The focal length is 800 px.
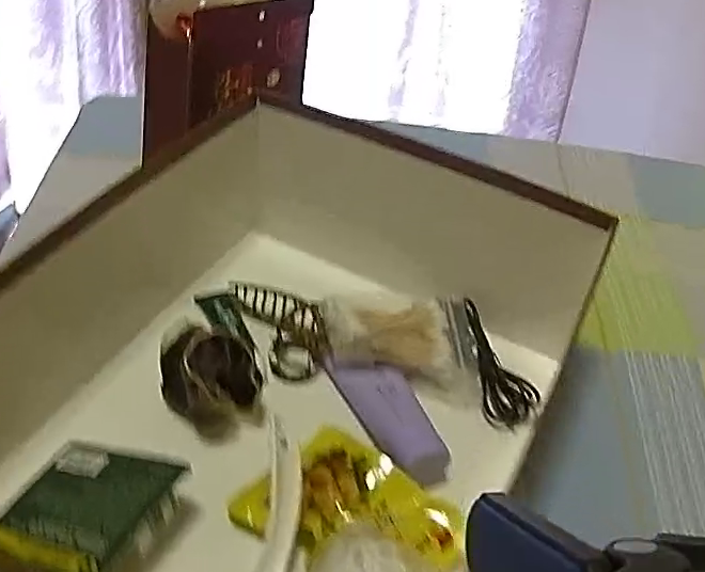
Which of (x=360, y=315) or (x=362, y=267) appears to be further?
(x=362, y=267)

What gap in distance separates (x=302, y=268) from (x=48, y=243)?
219mm

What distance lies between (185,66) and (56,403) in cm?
23.7

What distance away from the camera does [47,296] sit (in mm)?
381

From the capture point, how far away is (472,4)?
5.005 ft

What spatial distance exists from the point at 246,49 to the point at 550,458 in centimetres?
32.9

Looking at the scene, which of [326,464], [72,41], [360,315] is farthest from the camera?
[72,41]

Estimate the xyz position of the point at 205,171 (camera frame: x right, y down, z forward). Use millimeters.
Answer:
(-90, -72, 485)

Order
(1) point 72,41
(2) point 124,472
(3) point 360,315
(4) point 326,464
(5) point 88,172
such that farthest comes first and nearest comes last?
1. (1) point 72,41
2. (5) point 88,172
3. (3) point 360,315
4. (4) point 326,464
5. (2) point 124,472

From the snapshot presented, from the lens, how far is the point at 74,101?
1.588m

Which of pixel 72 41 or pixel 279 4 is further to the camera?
pixel 72 41

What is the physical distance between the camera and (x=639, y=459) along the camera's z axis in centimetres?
46.6

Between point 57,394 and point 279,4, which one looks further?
point 279,4

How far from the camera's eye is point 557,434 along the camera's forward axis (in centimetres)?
47.5

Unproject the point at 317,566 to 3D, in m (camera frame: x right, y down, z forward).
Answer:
(-0.013, 0.128, 0.349)

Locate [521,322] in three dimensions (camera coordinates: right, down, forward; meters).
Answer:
(0.112, 0.023, 0.514)

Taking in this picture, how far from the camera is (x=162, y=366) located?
0.430 metres

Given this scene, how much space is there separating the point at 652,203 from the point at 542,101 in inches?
39.49

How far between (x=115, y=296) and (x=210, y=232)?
0.326ft

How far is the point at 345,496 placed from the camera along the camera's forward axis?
1.308 ft

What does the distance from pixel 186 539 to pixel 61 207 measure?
1.016 feet

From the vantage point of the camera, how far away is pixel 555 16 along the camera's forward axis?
1.524 metres

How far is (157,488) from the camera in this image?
1.176ft
